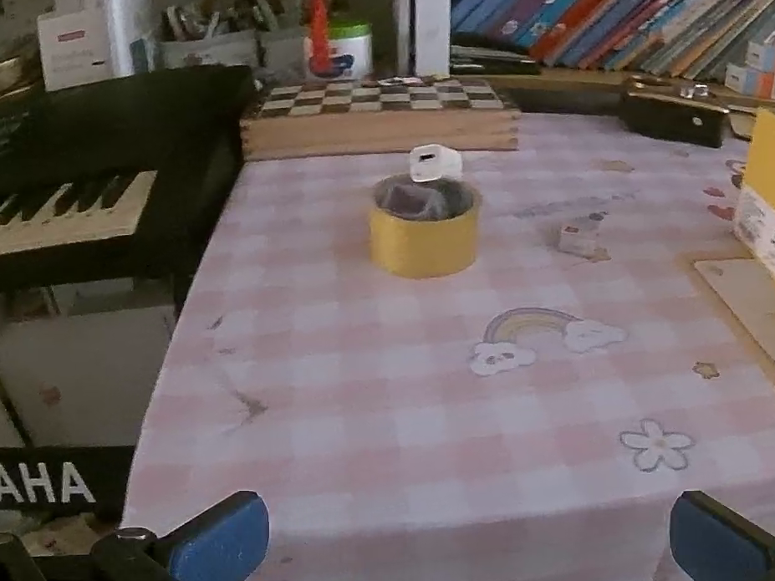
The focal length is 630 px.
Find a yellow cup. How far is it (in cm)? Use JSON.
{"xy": [404, 247], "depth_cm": 41.9}
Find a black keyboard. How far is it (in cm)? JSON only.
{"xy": [106, 179], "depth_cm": 52.6}
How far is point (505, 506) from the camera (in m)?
0.28
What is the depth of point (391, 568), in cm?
28.4
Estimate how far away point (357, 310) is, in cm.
39.7
